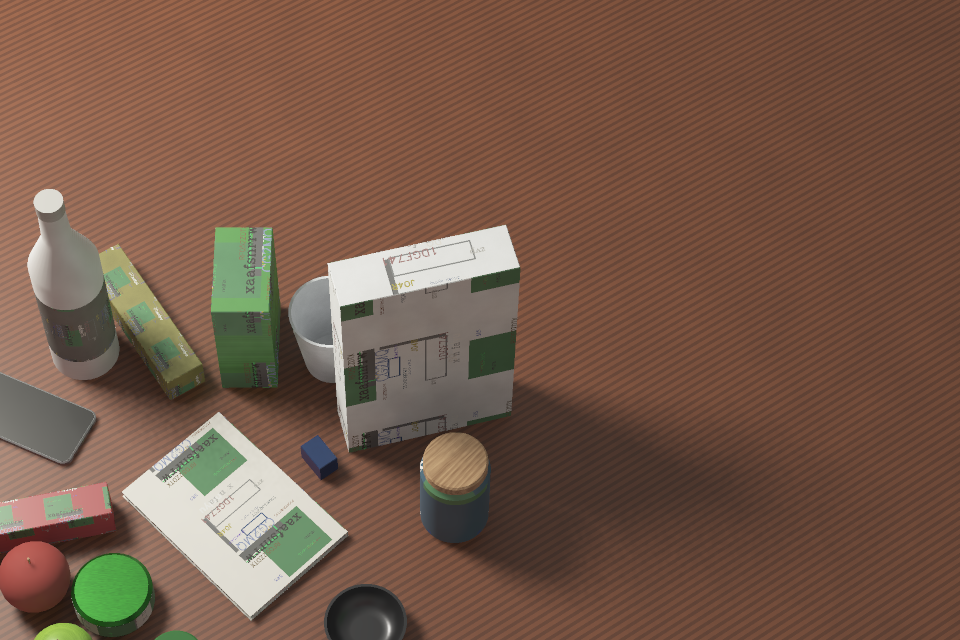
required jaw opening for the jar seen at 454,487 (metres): 0.07
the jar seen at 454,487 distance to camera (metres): 2.39
